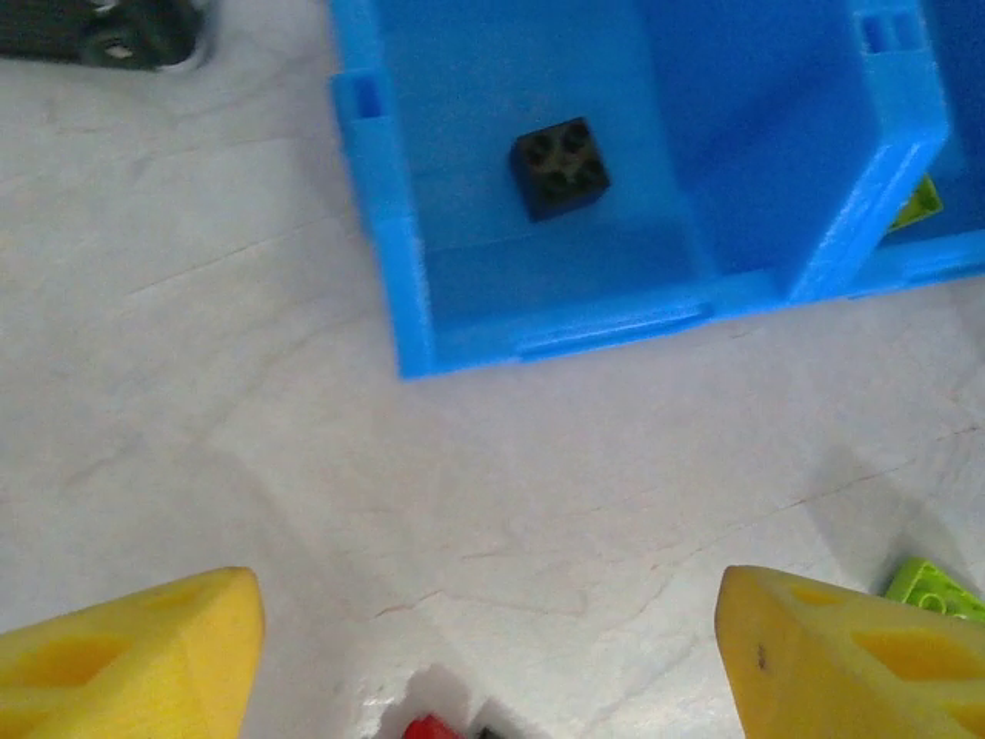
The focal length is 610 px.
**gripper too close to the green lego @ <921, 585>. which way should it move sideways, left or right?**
left

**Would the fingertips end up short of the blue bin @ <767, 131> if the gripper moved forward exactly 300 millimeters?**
no

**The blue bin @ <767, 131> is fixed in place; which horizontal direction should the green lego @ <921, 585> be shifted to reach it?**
left

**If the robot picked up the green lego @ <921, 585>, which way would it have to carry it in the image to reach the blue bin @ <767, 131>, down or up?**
up

